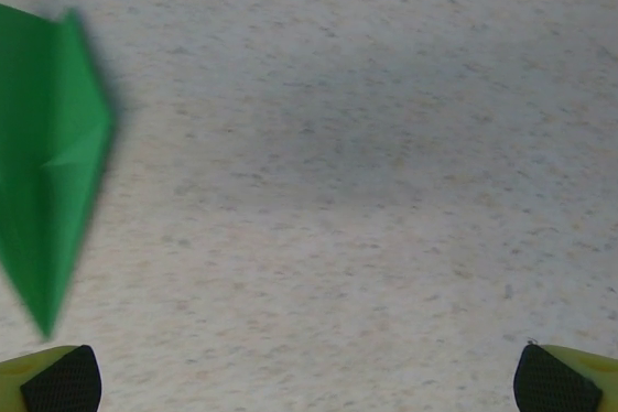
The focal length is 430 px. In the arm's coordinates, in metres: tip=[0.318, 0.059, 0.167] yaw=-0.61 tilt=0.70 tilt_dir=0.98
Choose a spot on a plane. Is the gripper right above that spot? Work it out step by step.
Plane: pixel (29, 154)
Going straight down, the gripper lands at: (312, 336)
Error right in the image ≈ -0.166 m
Error up in the image ≈ 0.106 m
Image right, in the arm's axes = (cos(yaw), sin(yaw)) = (cos(-0.61), sin(-0.61)) = (0.820, -0.573)
Image up, in the arm's axes = (-sin(yaw), cos(yaw)) = (0.573, 0.820)
Move = error right · image right + error up · image up = -0.166 · (0.820, -0.573) + 0.106 · (0.573, 0.820) = (-0.075, 0.182) m
Goal = tip + move = (0.318, 0.059) + (-0.075, 0.182) = (0.243, 0.241) m
Length of the move = √((-0.075)² + 0.182²) = 0.197 m
Lined up (within 0.02 m)? 0.197 ≥ 0.02, so no
